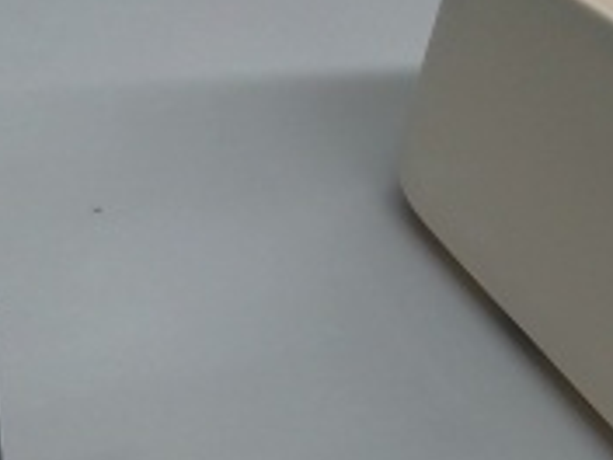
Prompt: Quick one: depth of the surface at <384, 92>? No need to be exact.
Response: 0.31 m

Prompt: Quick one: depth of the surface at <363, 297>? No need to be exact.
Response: 0.21 m

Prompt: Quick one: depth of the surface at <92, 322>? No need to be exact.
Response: 0.18 m

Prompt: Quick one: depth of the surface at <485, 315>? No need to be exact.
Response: 0.22 m

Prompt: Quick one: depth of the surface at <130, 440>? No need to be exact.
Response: 0.16 m

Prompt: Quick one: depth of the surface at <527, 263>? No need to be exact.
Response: 0.20 m

